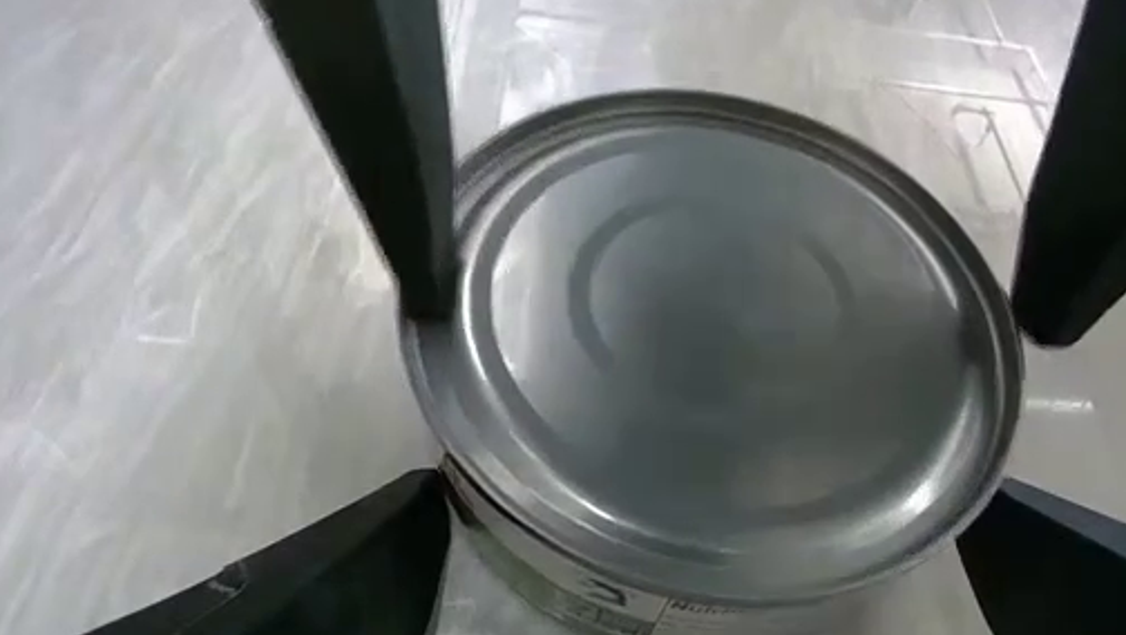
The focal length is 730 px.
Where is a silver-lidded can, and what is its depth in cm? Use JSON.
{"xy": [713, 374], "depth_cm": 9.7}
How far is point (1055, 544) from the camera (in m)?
0.085
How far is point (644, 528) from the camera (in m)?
0.085
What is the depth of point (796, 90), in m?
0.196
